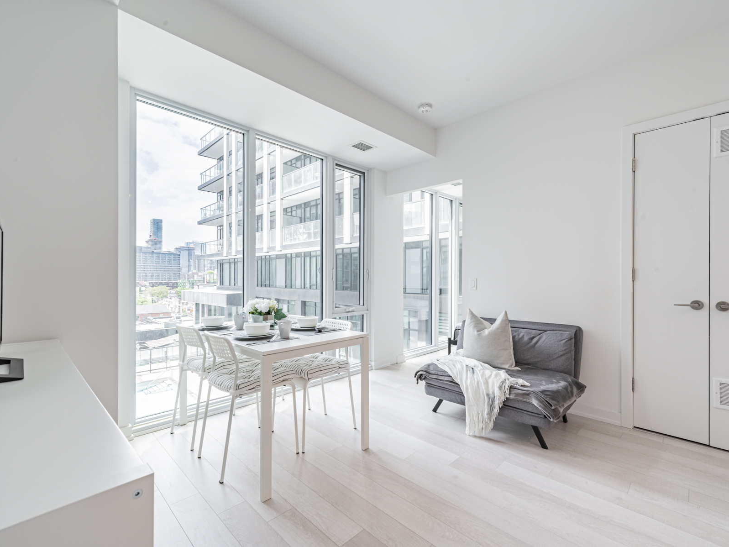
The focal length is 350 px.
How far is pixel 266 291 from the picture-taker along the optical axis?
335 centimetres

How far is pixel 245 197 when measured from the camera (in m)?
3.14

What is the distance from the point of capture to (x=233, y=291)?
3.10 metres

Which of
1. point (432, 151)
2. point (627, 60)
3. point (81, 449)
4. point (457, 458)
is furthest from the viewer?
point (432, 151)

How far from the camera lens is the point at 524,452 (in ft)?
7.41

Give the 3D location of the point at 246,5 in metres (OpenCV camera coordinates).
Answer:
(-0.74, -1.67, 2.18)

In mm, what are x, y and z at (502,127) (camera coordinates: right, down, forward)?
(1359, -1428, 3403)

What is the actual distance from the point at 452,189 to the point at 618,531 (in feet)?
13.6

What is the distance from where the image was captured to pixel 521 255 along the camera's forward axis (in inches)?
129

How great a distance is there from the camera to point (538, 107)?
3.17m

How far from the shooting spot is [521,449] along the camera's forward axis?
2.29 m

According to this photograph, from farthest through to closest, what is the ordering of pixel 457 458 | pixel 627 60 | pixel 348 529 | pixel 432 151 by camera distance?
pixel 432 151 > pixel 627 60 > pixel 457 458 > pixel 348 529

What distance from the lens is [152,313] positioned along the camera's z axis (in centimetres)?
261

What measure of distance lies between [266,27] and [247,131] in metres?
0.97

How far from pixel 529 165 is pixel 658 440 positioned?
2370mm

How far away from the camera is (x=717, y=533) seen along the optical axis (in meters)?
1.54

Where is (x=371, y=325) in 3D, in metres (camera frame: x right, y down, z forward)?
(0.09, 0.63, 4.23)

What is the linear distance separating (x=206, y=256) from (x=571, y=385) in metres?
2.98

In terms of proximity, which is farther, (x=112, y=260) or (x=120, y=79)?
(x=120, y=79)

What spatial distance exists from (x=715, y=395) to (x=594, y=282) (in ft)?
3.33

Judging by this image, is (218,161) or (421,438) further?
(218,161)

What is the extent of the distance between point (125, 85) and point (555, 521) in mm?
3610
